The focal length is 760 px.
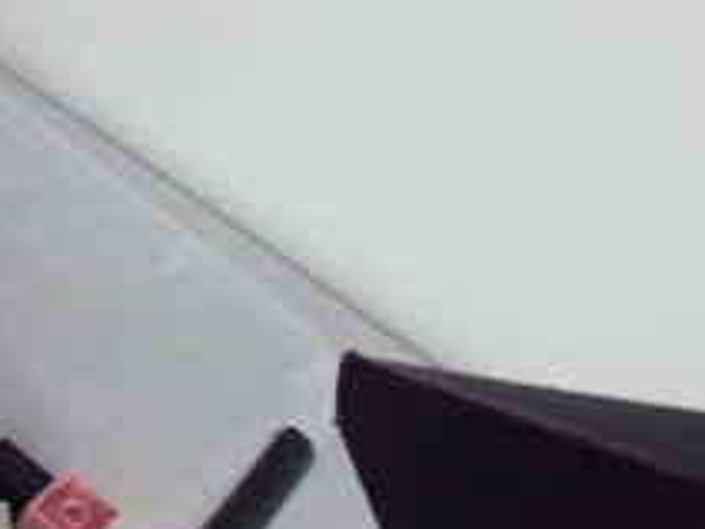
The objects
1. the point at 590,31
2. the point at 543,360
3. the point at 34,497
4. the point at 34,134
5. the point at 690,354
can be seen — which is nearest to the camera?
the point at 34,134

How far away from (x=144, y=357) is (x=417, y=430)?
186 mm

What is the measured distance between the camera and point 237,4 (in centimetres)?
47.1

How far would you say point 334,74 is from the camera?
0.478 m

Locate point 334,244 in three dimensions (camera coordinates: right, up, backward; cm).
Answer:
(-1.3, 1.4, -54.7)

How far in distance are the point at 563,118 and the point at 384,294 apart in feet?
0.610

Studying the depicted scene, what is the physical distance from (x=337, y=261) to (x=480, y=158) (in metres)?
0.136

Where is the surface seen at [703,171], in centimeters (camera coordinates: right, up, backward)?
(22.2, 4.9, -43.3)

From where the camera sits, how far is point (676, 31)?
0.398 meters

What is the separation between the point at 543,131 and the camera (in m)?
0.454

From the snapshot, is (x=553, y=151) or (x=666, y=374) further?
(x=666, y=374)

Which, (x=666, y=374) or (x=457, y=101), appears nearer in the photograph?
(x=457, y=101)

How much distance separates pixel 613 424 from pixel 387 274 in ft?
1.540

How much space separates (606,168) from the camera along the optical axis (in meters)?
0.453

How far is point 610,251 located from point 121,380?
0.333m

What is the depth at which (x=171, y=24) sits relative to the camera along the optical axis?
493mm

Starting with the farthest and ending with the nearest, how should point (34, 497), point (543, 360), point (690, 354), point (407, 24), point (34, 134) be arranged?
point (543, 360), point (690, 354), point (407, 24), point (34, 497), point (34, 134)

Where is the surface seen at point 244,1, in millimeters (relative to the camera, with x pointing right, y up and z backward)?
(-66, 170, -469)

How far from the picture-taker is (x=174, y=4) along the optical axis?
48.4 centimetres

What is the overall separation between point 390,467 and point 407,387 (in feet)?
0.044

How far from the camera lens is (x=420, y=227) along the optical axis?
1.699ft

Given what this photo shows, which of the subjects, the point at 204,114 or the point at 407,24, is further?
the point at 204,114

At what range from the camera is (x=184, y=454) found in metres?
0.275
